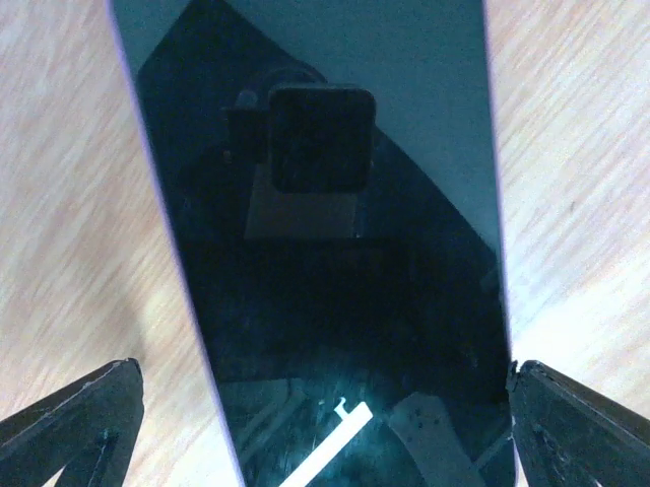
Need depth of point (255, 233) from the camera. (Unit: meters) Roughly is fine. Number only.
0.09
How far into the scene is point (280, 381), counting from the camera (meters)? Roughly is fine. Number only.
0.10
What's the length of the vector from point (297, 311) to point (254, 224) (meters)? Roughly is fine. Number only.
0.02
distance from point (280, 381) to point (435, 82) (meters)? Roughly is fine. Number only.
0.08
